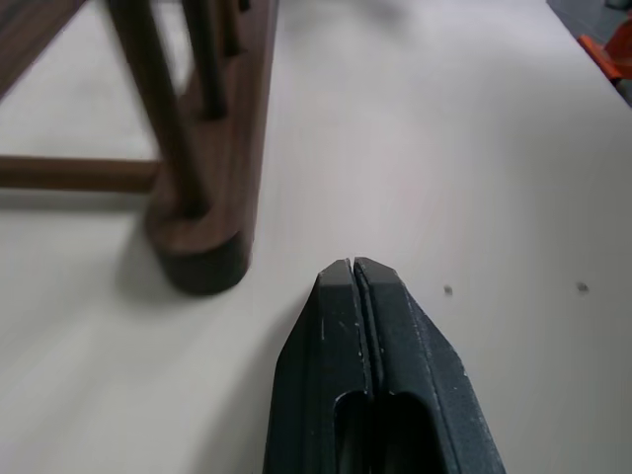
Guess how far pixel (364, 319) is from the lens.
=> 2.8 inches from the camera.
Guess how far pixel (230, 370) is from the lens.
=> 3.6 inches from the camera.
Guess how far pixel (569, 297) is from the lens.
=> 4.2 inches from the camera.
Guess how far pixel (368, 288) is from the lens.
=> 3.0 inches from the camera.
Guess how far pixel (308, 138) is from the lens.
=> 5.5 inches from the camera.
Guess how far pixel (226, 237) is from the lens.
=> 3.6 inches from the camera.
